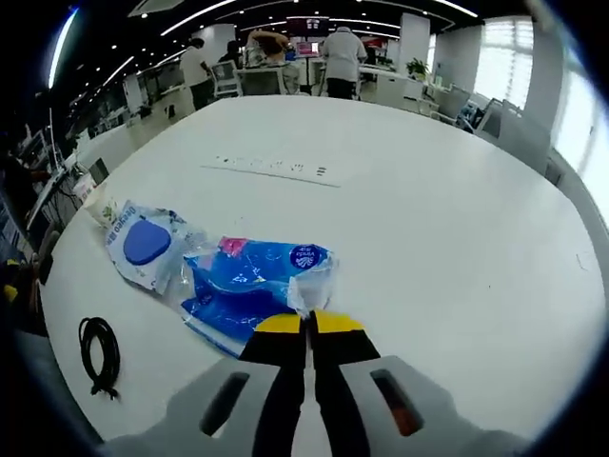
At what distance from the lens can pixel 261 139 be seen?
43.8 cm

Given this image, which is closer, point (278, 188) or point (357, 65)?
point (278, 188)

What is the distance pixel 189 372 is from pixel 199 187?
297 mm

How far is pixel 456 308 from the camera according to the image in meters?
0.169

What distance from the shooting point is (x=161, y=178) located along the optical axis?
14.02 inches

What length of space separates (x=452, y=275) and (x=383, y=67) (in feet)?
18.566

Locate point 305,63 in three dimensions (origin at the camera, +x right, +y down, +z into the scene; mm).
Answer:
(-22, -2429, 2298)

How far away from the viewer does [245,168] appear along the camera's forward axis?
352 mm

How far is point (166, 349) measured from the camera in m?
0.144

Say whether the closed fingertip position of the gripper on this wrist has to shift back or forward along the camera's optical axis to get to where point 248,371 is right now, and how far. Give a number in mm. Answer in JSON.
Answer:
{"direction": "back", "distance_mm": 73}

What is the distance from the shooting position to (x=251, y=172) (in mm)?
342

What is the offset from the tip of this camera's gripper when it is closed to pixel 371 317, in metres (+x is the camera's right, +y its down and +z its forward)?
(0.051, 0.035, 0.048)

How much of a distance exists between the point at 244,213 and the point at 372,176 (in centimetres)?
21.9

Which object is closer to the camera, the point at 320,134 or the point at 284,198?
the point at 284,198

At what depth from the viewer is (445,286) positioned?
0.623ft

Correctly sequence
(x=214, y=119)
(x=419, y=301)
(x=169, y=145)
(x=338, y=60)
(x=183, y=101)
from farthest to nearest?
(x=183, y=101), (x=338, y=60), (x=214, y=119), (x=169, y=145), (x=419, y=301)

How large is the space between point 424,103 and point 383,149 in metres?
2.628

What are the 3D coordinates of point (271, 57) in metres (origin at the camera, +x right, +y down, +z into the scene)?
(-0.273, -1.284, 1.125)

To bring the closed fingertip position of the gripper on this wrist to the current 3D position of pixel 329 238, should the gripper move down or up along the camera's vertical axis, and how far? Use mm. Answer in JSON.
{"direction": "up", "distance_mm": 40}

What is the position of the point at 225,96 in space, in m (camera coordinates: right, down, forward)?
(-1.175, -1.862, 2.305)

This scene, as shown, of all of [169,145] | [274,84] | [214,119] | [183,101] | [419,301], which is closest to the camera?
[419,301]

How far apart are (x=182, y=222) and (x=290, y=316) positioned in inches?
9.54

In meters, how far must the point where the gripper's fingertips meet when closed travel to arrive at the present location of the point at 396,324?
0.097

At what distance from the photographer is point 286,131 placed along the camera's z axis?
1.514ft

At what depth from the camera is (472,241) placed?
0.754 feet

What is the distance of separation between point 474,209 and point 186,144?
27.75 inches

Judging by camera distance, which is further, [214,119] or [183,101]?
[183,101]
